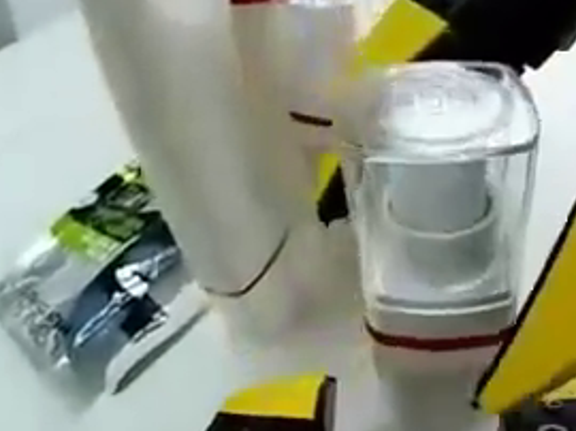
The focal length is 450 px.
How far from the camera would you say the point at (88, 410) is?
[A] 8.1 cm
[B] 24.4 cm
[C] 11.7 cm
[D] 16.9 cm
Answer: [D] 16.9 cm
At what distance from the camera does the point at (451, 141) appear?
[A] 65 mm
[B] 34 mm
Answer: [A] 65 mm
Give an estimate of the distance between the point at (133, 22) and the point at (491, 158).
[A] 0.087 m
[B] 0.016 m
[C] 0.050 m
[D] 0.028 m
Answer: [A] 0.087 m
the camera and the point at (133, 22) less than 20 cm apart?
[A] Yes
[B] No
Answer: [A] Yes
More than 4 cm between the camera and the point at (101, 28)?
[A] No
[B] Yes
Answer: [B] Yes
